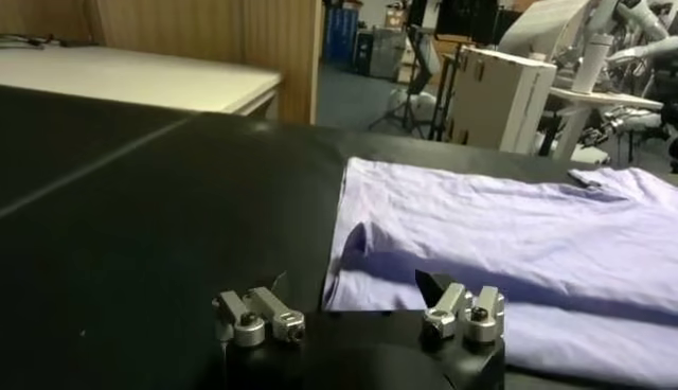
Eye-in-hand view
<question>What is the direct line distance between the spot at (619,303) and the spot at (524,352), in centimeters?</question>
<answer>About 10.1 cm, straight-line.</answer>
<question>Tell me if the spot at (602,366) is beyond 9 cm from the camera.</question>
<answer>Yes</answer>
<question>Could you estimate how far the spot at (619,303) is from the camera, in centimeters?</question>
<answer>The spot at (619,303) sits about 24.8 cm away.</answer>
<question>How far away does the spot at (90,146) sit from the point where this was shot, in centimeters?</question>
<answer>42.8 cm.</answer>
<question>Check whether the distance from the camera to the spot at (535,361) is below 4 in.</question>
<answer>No</answer>
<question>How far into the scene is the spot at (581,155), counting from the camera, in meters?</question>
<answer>Roughly 2.517 m from the viewpoint.</answer>
